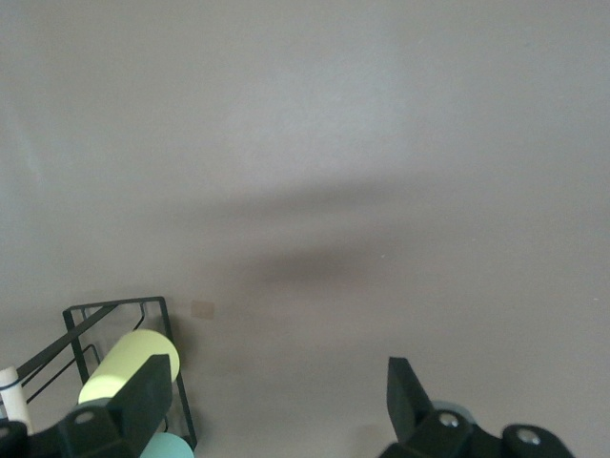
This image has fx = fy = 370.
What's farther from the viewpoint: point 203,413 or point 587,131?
Point 203,413 is further.
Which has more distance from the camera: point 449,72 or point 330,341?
The farther one is point 330,341.
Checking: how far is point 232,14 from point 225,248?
Around 26.4 cm, point to point.
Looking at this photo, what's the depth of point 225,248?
I'd estimate 45.4 cm.
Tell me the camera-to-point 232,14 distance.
Point 232,14 sits about 40.0 cm away.
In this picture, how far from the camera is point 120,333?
The camera is 48.0 cm from point 120,333.
